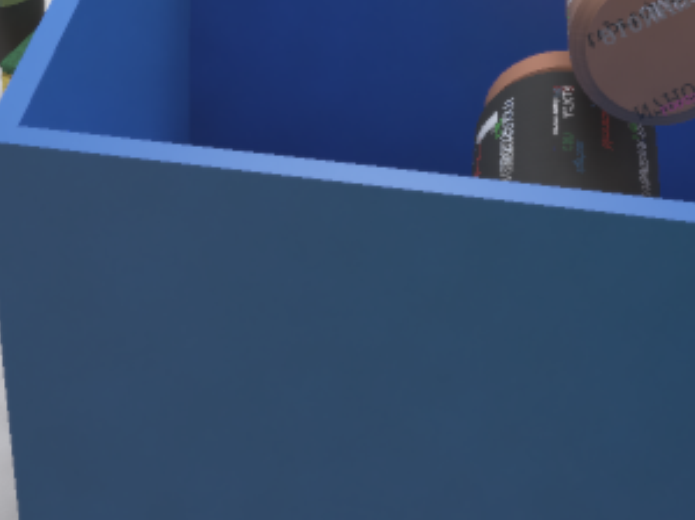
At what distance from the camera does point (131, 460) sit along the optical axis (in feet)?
1.618

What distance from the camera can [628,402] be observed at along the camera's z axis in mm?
452

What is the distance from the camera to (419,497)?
48.9 centimetres

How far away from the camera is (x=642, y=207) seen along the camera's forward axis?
0.409 m

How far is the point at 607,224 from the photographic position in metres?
0.409

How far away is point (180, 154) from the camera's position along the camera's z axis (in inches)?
16.24
